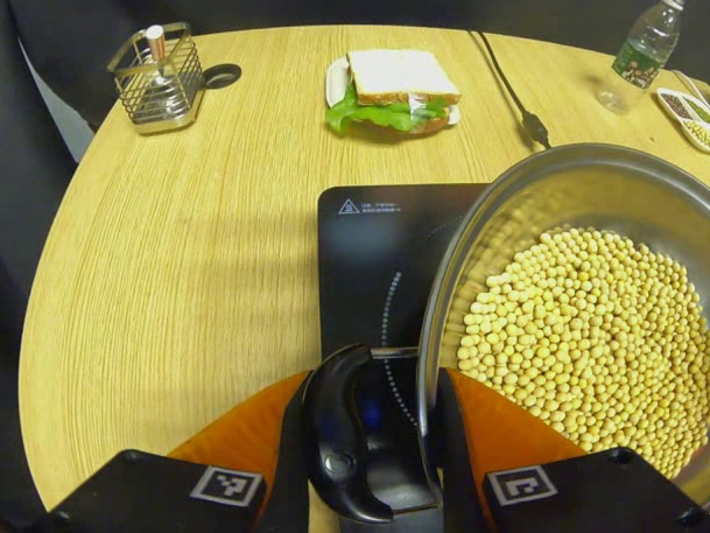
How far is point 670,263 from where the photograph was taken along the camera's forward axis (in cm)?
20.5

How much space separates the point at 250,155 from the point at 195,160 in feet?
0.191

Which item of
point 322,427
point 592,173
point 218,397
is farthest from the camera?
point 218,397

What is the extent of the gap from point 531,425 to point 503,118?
14.95 inches

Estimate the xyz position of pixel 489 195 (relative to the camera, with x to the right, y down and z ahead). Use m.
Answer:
(0.061, -0.036, 0.159)

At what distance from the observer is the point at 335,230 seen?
0.773ft

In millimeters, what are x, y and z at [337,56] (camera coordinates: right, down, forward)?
(-27, -317, 427)

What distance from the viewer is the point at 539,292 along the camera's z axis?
7.91 inches

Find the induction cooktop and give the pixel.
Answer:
[372, 247]

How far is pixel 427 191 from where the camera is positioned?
0.248 metres

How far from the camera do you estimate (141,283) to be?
270 millimetres

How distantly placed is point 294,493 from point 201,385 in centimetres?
18.8

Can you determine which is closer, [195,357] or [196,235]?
[195,357]

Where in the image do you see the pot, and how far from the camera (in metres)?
(605, 317), 0.192 metres

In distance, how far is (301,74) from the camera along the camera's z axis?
405 millimetres

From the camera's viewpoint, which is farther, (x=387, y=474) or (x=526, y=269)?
(x=526, y=269)

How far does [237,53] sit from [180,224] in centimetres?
34.0

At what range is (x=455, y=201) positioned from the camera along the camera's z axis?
0.242m

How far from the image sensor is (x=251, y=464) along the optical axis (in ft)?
0.280
